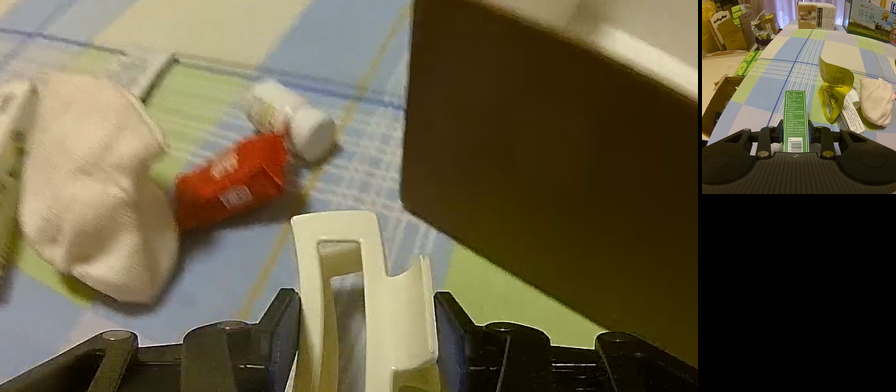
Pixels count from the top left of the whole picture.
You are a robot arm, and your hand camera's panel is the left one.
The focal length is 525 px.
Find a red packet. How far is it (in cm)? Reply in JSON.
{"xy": [235, 178], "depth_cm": 22.7}
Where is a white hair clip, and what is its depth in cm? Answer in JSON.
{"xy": [332, 228], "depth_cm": 15.9}
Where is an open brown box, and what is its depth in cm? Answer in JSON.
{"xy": [611, 197], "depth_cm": 16.3}
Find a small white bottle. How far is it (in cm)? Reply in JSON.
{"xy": [290, 114], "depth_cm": 26.0}
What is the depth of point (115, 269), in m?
0.196
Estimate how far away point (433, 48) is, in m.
0.177
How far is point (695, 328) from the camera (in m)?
0.168
